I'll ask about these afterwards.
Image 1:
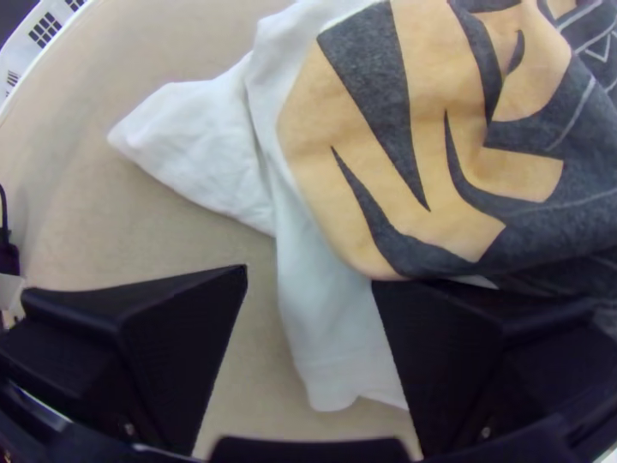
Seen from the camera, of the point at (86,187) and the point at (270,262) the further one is the point at (86,187).
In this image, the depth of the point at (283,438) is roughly 14.1 cm.
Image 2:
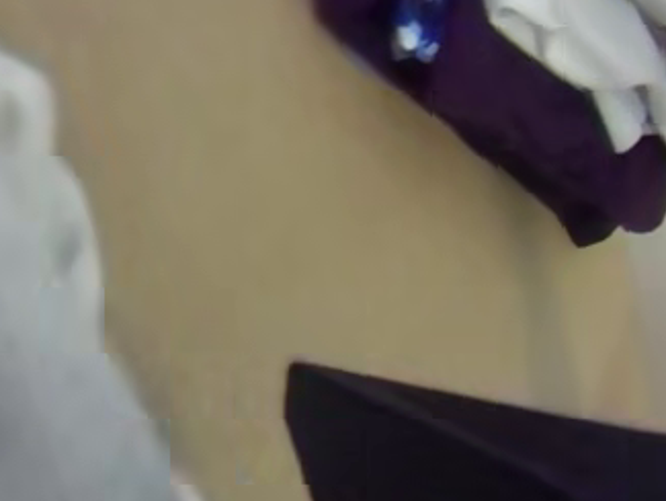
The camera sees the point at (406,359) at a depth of 41.1 cm.
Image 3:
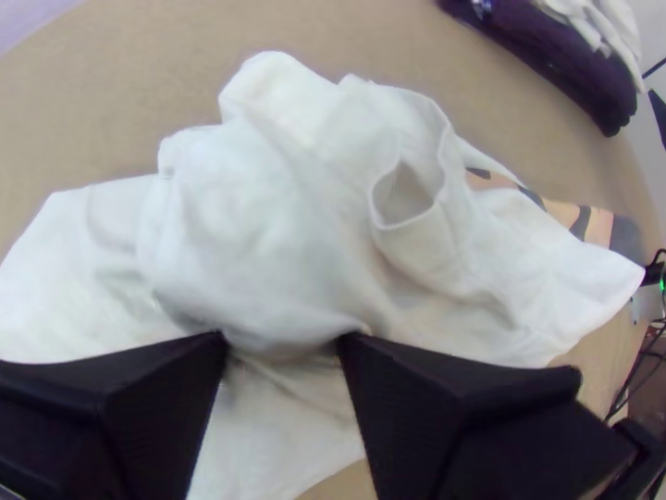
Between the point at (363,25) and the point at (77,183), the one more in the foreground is the point at (77,183).
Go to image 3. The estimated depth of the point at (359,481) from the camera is 18.0 cm.
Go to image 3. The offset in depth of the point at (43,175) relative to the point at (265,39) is -6.6 cm.
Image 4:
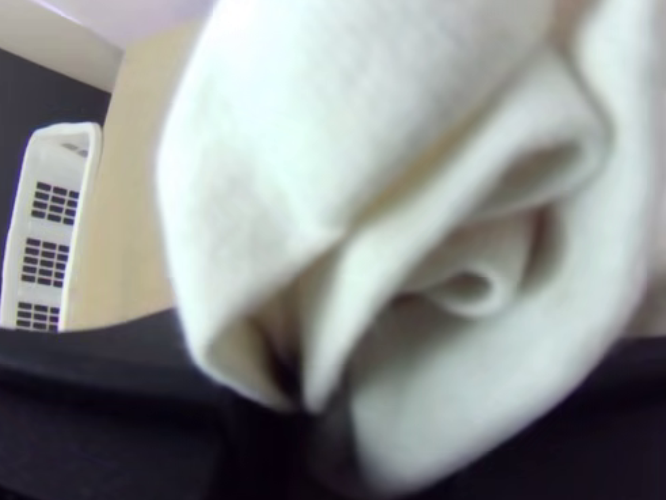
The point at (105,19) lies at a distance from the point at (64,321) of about 60.0 cm.
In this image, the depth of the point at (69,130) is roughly 70.3 cm.
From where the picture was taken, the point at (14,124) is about 120.7 cm away.
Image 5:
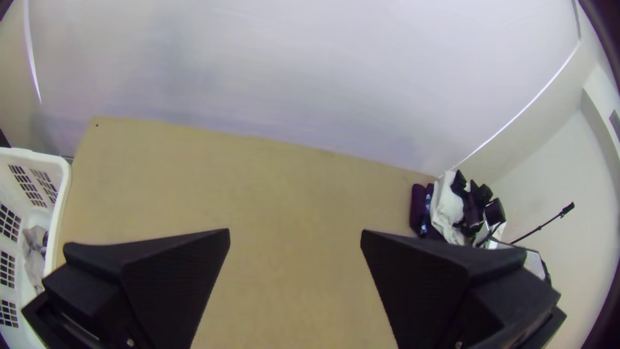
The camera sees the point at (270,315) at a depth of 31.8 cm.
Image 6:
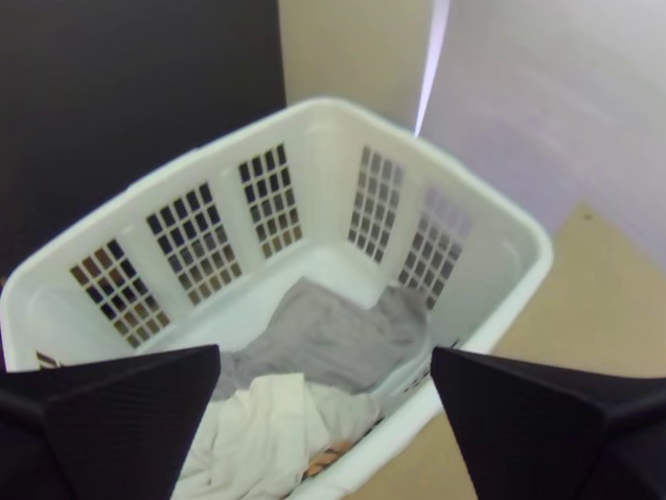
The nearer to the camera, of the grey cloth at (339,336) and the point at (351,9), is the grey cloth at (339,336).
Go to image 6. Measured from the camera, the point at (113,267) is 42.1 cm away.
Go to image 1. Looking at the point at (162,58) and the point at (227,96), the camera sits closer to the point at (227,96).
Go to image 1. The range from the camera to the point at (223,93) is 13.0 cm.
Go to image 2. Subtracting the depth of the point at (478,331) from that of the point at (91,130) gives -20.0 cm.
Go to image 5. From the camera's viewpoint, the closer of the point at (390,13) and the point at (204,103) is the point at (390,13).
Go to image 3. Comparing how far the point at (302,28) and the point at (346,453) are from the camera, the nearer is the point at (346,453).
